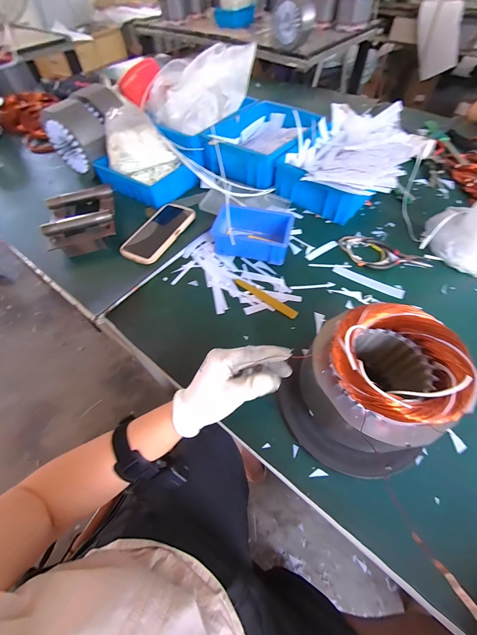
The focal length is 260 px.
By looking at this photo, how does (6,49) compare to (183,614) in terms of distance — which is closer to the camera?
(183,614)

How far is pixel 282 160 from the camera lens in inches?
22.89

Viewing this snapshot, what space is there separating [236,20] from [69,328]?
1818 mm

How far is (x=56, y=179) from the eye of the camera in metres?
0.731

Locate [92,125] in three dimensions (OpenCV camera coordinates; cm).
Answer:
(-34.5, -45.3, 61.6)

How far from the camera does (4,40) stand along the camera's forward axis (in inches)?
36.36

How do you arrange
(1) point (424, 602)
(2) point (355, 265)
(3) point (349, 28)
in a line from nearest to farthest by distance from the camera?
(1) point (424, 602) < (2) point (355, 265) < (3) point (349, 28)

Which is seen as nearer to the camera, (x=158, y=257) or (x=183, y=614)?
(x=183, y=614)

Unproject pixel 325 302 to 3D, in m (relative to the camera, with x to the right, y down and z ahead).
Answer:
(0.154, -0.027, 0.464)

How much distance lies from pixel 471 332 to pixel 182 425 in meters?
0.480

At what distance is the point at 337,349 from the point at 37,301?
6.330 ft

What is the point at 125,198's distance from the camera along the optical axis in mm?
612

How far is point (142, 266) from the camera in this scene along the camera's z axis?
505mm

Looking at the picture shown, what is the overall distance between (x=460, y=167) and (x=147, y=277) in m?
0.845

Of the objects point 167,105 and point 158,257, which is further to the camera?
point 167,105

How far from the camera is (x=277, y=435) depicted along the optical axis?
35.1 centimetres

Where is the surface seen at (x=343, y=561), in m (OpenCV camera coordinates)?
(0.342, 0.799, 0.855)

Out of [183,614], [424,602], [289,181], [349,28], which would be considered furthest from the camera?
[349,28]

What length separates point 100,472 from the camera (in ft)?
1.054

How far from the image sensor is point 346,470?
0.315 m

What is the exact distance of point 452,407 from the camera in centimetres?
22.5

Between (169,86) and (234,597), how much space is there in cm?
99.6

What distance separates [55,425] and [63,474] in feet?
3.621
